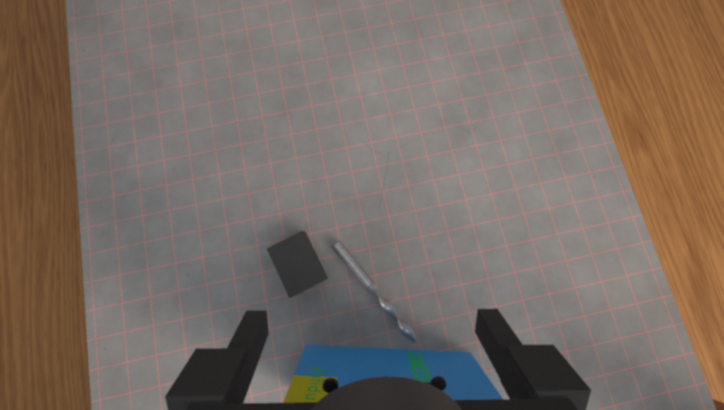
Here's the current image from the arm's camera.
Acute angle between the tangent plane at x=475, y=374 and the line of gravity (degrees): 12
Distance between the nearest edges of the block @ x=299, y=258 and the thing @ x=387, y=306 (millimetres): 16
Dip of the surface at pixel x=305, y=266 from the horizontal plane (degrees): 0
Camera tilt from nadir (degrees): 11
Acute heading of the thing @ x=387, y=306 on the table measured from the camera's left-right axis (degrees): 50
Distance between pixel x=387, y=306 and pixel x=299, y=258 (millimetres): 89
